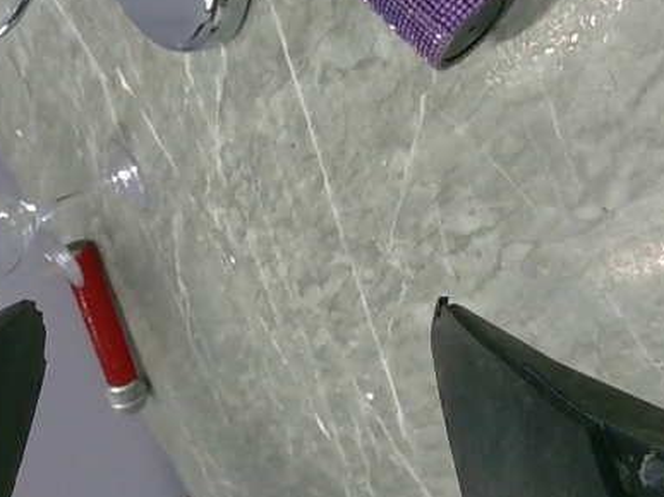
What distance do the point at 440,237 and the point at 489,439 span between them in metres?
0.210

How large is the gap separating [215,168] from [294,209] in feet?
0.268

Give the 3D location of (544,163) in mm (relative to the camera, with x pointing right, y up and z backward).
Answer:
(79, 32, -260)

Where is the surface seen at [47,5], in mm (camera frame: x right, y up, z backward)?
(-246, 210, -554)

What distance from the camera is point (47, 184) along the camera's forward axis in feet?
2.603

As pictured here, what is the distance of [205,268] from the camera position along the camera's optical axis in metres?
0.540

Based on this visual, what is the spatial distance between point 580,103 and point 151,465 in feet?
2.877

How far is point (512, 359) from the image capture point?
0.360ft

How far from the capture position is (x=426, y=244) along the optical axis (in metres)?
0.330

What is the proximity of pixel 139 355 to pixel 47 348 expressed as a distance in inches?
8.43

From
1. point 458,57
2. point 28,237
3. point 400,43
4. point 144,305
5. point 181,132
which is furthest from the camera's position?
point 144,305

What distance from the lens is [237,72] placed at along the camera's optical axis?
38.3cm

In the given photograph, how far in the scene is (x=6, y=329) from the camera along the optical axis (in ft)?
0.396

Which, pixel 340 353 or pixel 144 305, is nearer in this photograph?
pixel 340 353

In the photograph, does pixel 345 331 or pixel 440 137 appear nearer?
pixel 440 137

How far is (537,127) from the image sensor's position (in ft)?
0.838

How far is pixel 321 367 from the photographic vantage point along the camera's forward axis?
46.6 cm

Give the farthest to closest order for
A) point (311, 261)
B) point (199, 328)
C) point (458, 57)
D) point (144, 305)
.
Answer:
1. point (144, 305)
2. point (199, 328)
3. point (311, 261)
4. point (458, 57)

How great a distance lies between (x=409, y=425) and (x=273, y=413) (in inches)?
7.24

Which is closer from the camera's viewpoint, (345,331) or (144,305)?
(345,331)

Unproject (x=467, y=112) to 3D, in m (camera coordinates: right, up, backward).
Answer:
(0.054, 0.055, -0.276)

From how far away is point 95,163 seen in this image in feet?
2.071

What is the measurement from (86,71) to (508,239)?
1.344 ft
